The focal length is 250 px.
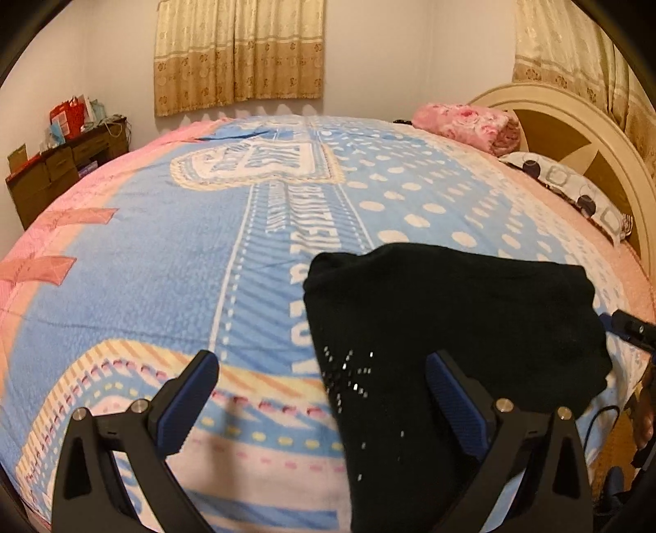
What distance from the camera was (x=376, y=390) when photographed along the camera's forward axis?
0.11 m

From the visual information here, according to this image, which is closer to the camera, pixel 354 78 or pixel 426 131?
pixel 426 131

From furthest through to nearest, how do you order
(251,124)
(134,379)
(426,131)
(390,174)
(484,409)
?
(426,131) → (251,124) → (390,174) → (134,379) → (484,409)

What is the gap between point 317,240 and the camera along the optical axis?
0.23m

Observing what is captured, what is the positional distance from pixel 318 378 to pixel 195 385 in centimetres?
7.2

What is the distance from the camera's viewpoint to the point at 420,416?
9.6 cm

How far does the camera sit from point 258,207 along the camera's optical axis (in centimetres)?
27.7

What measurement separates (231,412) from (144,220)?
266 millimetres

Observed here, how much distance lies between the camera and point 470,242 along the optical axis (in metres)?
0.24

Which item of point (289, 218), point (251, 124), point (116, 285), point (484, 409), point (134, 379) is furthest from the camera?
point (251, 124)

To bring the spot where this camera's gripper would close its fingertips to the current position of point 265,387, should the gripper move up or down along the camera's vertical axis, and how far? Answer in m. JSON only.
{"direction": "down", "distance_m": 0.026}

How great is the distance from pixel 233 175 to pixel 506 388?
0.42 m

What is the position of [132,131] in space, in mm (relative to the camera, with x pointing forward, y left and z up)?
(1557, 1788, 1420)

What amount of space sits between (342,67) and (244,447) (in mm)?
2432

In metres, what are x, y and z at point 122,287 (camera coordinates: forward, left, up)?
(0.172, 0.176, -0.006)

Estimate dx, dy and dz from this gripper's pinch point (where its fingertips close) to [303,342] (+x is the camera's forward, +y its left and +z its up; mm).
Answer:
(22, 10, -3)

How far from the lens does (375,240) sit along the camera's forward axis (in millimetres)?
238

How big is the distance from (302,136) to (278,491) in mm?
718

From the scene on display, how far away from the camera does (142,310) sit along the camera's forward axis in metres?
0.16

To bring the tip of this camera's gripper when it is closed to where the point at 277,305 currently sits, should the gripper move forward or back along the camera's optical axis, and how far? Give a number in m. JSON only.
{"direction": "forward", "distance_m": 0.041}

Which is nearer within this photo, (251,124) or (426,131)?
(251,124)

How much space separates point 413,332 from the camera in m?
0.12

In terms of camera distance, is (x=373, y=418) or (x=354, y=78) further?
(x=354, y=78)

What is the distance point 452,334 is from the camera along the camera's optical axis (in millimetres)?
125

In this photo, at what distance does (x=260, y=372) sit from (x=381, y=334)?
0.07 metres

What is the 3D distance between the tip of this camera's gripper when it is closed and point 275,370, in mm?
33

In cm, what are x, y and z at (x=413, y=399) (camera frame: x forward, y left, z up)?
(10.2, -4.4, -5.6)
